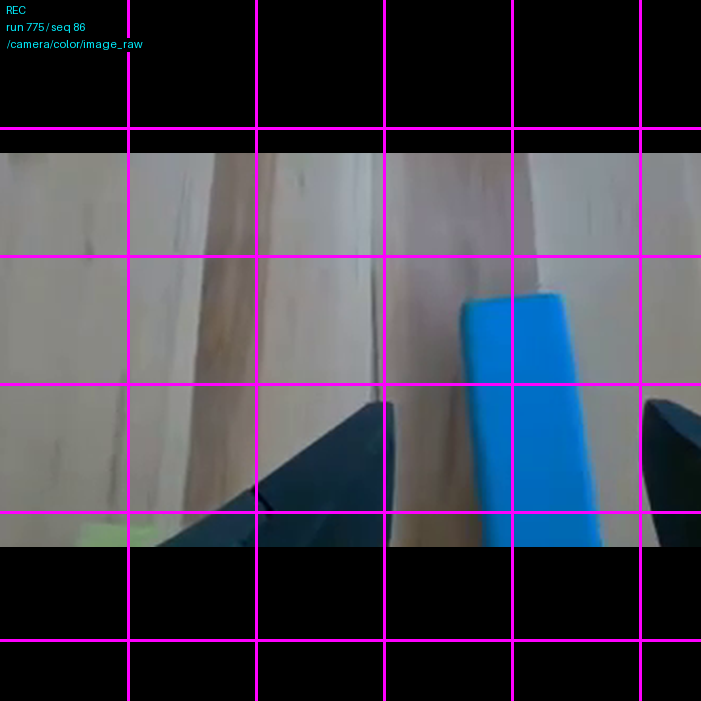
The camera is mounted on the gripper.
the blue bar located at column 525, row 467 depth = 0.14 m.
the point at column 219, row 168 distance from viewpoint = 0.19 m.
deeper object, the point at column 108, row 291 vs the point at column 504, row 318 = The point at column 108, row 291.
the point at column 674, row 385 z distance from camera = 0.16 m.
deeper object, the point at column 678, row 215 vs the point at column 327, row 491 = The point at column 678, row 215.
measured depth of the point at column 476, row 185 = 0.18 m.
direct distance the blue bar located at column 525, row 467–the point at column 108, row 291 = 0.12 m.
